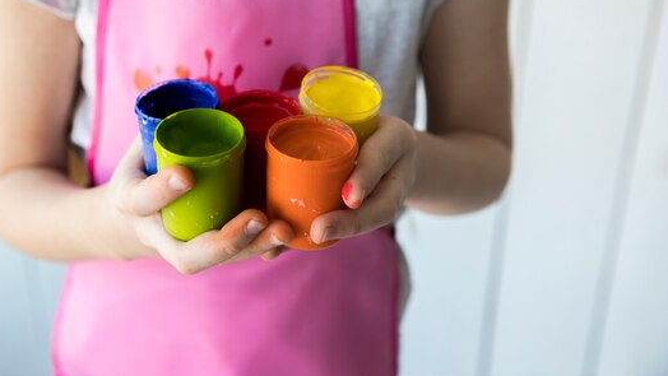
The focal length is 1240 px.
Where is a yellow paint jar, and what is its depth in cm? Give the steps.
Location: (343, 97)
Edge pixels: (302, 79), (379, 112)
Size in the image = √((379 - 302)² + (112 - 79)²) = 84 px
Real size ≈ 4.3 cm
Distance = focal length · real size / size in the image = 1240 · 4.3 / 84 = 63.5 cm
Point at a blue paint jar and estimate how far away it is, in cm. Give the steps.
Location: (168, 106)
Edge pixels: (142, 135), (196, 80)
Size in the image = √((196 - 142)² + (135 - 80)²) = 77 px
Real size ≈ 3.9 cm
Distance = focal length · real size / size in the image = 1240 · 3.9 / 77 = 62.8 cm
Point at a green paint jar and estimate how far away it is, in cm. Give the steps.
Location: (208, 168)
Edge pixels: (200, 233), (203, 108)
Size in the image = √((203 - 200)² + (233 - 108)²) = 125 px
Real size ≈ 6.0 cm
Distance = focal length · real size / size in the image = 1240 · 6.0 / 125 = 59.5 cm
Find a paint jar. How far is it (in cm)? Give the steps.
Location: (307, 172)
Edge pixels: (293, 247), (318, 116)
Size in the image = √((318 - 293)² + (247 - 116)²) = 133 px
Real size ≈ 6.3 cm
Distance = focal length · real size / size in the image = 1240 · 6.3 / 133 = 58.7 cm
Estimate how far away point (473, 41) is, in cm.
77.1
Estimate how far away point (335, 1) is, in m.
0.746
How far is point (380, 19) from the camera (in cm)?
75.5
